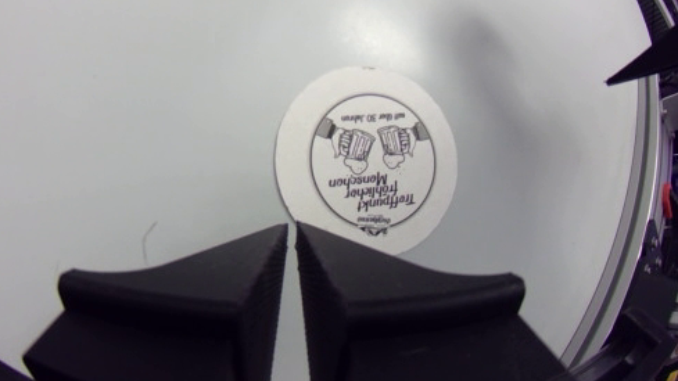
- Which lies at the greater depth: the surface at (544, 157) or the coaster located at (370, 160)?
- The surface at (544, 157)
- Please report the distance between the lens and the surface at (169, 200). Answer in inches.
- 5.4 in
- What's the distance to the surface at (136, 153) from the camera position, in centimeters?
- 13.2 cm
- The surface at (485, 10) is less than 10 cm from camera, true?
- Nope
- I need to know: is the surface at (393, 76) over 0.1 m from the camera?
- Yep
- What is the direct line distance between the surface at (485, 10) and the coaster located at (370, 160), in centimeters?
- 15.3 cm
